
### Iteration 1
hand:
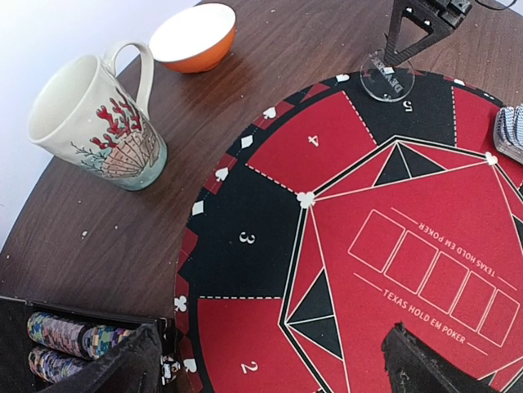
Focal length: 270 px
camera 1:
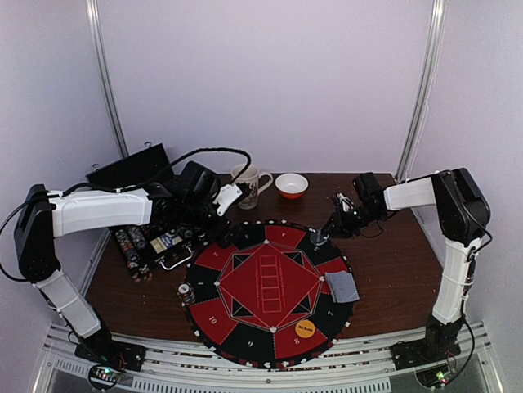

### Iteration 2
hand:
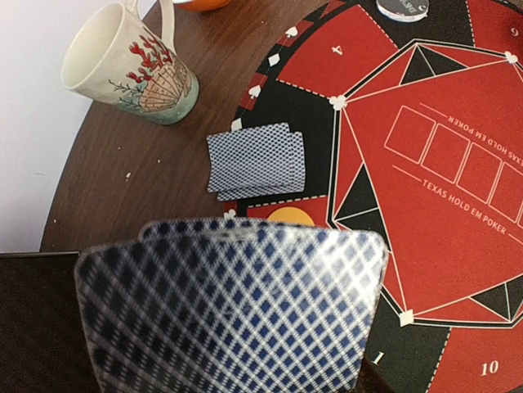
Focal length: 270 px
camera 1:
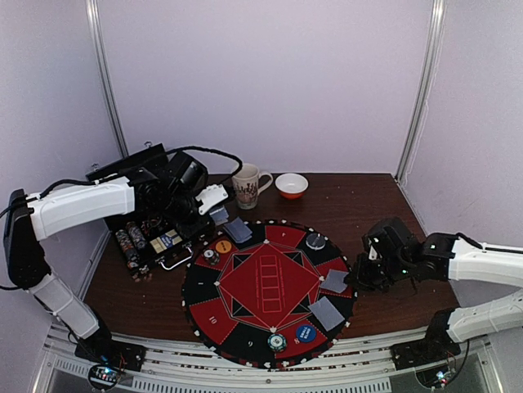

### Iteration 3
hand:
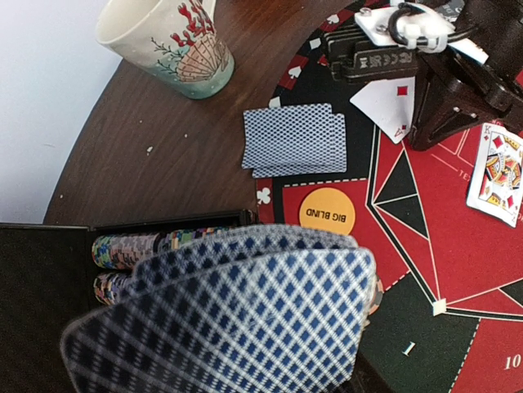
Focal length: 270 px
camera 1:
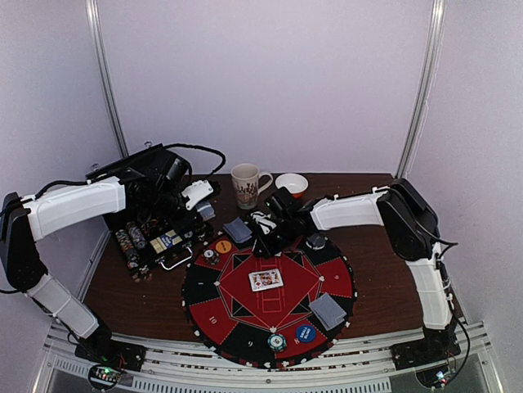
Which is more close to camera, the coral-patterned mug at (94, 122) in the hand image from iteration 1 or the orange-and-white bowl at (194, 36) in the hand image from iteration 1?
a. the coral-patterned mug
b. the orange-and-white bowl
a.
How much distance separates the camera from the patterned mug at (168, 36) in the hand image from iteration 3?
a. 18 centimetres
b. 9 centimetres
a.
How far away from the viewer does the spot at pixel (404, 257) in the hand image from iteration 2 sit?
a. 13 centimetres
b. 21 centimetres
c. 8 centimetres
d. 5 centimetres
b.
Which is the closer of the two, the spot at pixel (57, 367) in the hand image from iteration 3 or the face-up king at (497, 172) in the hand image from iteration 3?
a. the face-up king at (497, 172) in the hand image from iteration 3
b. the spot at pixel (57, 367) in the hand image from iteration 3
a.
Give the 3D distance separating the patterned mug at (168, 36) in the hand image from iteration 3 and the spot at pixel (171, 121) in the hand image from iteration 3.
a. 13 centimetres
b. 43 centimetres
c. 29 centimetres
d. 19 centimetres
a.
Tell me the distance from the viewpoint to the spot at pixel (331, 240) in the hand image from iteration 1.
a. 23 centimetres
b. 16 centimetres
a.
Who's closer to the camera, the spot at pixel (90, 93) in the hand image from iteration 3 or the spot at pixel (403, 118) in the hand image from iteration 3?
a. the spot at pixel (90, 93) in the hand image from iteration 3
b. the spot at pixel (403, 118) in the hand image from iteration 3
b.
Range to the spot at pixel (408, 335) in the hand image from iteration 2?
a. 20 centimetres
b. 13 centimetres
a.
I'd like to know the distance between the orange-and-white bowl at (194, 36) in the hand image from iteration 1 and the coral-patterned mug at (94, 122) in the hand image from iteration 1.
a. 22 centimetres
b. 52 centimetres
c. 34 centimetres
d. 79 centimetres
a.
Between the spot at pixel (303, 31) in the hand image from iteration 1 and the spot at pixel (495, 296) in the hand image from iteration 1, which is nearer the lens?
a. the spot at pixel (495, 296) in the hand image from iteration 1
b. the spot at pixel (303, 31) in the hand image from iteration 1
a.
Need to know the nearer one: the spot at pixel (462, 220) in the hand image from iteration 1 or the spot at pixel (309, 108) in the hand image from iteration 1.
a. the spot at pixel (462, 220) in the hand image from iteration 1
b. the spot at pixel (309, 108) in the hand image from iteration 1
a.
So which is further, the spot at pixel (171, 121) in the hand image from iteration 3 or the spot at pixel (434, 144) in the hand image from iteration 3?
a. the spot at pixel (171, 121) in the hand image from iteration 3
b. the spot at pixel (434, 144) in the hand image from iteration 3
a.
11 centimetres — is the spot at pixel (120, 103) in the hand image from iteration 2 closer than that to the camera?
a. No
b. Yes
a.
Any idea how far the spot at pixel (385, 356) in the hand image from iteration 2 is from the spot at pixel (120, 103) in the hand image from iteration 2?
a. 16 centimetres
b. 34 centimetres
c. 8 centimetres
b.
